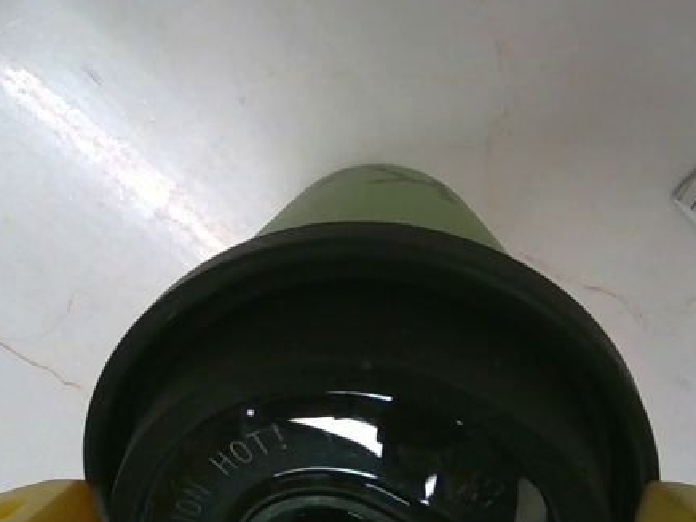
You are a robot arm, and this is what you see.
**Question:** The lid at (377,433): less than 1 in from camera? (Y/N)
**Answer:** N

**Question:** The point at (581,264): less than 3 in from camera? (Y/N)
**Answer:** N

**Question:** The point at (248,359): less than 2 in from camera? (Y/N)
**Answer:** N

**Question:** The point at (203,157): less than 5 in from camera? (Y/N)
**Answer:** N

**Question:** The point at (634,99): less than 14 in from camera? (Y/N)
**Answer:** Y

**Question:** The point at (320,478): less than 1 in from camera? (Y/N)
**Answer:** N

